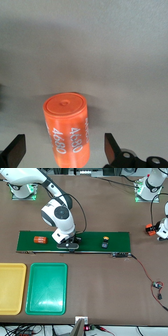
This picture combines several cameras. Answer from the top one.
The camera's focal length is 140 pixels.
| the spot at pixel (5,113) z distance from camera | 7 inches |
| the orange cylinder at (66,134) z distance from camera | 5 inches |
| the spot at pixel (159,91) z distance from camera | 7 inches |
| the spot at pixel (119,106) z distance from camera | 7 inches |
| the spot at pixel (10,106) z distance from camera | 6 inches |
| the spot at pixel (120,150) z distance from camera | 5 inches |
